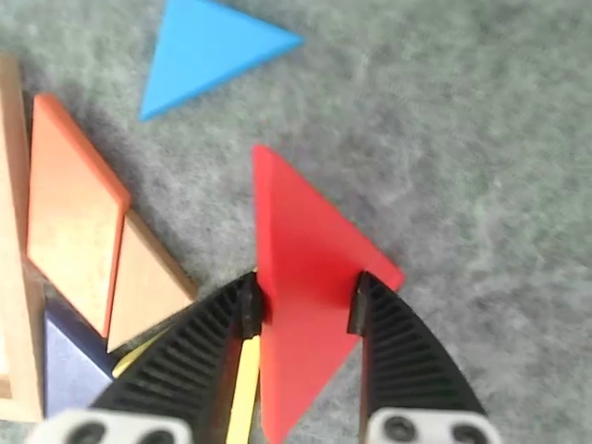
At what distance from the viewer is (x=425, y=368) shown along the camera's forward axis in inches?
3.52

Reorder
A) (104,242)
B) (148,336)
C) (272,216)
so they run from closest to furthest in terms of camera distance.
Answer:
(272,216) < (104,242) < (148,336)

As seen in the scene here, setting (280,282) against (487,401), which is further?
(487,401)

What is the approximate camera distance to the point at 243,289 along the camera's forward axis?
112 millimetres

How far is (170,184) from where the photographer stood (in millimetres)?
129

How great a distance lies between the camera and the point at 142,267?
13.1 cm

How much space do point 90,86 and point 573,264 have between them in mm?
155

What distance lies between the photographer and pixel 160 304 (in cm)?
13.6

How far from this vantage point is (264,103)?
120 millimetres

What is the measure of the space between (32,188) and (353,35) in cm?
10.0

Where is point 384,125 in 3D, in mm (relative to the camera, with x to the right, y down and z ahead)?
(27, -26, 121)

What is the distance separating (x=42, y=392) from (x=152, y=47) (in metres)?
0.124

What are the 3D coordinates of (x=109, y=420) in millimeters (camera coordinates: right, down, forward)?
(-31, 35, 73)

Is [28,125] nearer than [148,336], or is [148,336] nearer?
[28,125]

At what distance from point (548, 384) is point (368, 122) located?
4.47 inches

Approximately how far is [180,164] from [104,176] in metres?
0.022

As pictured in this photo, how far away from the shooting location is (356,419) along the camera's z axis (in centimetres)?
15.7

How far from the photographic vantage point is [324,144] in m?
0.123

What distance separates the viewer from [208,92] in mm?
119

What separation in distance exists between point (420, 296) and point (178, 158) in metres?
0.089

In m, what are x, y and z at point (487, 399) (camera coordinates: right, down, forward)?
(0.071, 0.066, 0.152)

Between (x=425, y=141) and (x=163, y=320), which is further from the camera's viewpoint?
(x=163, y=320)

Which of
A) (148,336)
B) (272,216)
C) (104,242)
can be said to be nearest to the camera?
(272,216)
